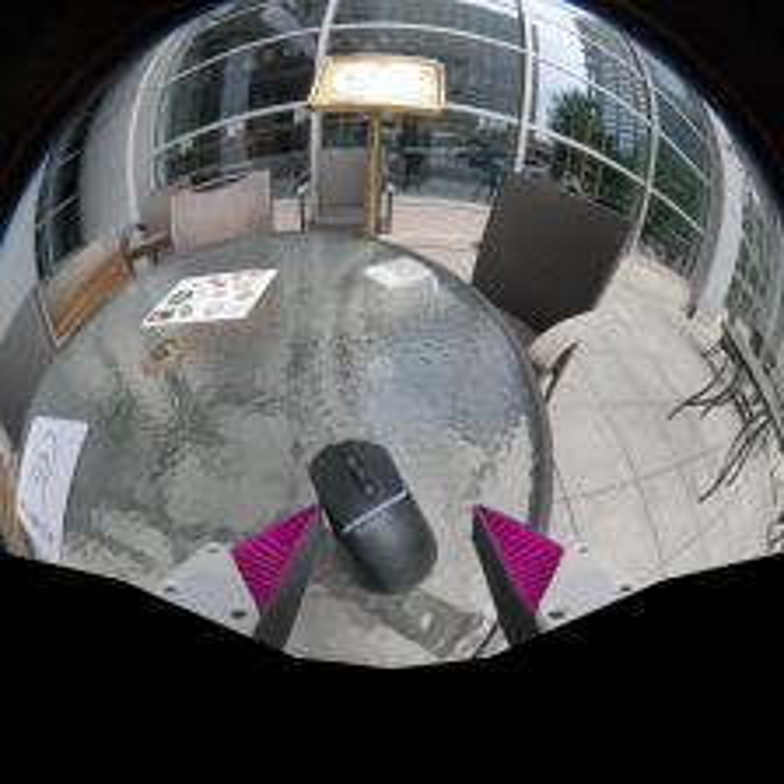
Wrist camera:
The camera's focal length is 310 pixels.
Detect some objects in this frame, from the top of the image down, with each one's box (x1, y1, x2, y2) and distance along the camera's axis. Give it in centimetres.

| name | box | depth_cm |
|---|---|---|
| brown wicker chair | [298, 147, 396, 234] | 186.2 |
| brown wicker chair | [172, 168, 273, 256] | 102.2 |
| brown wicker chair | [472, 172, 634, 399] | 83.5 |
| white paper with drawing | [140, 270, 276, 326] | 41.4 |
| black computer mouse | [308, 441, 438, 595] | 16.9 |

